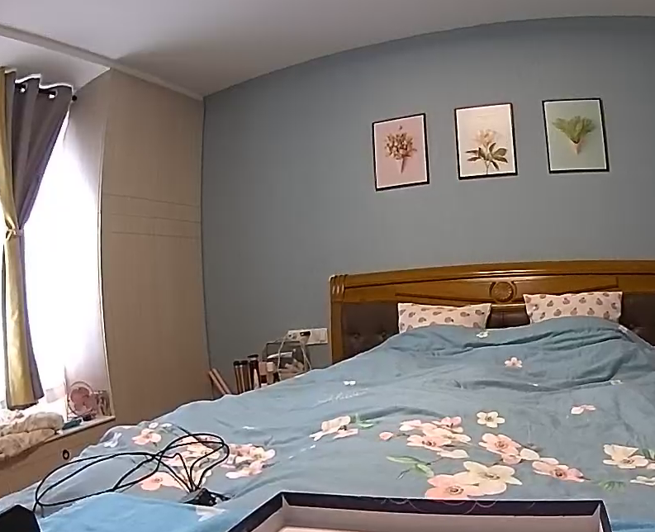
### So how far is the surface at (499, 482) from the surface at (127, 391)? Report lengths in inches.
around 93.9 inches

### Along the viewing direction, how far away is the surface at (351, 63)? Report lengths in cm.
around 282.0 centimeters

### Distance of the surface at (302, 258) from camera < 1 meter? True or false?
false

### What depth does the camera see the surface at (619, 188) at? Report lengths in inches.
around 83.4 inches

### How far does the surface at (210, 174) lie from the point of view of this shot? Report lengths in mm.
around 3239 millimeters

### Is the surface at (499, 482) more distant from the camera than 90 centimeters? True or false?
false

